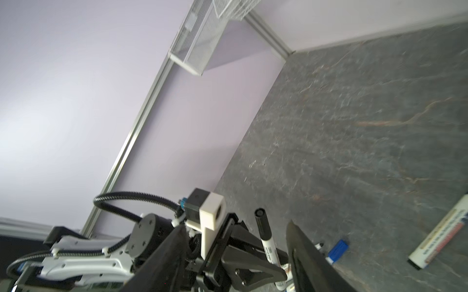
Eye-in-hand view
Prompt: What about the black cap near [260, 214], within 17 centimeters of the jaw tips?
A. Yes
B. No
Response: A

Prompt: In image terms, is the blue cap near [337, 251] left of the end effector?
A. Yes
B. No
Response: B

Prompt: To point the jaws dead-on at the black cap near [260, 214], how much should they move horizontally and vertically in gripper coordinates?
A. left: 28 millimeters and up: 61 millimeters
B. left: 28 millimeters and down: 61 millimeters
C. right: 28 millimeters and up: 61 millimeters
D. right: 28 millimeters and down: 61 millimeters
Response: D

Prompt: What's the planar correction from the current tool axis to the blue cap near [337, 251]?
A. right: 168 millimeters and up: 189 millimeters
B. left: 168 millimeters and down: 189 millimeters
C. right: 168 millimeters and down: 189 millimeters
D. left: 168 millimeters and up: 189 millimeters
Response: C

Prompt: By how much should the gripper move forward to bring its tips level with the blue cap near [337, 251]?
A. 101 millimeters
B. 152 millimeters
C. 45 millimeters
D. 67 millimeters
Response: A

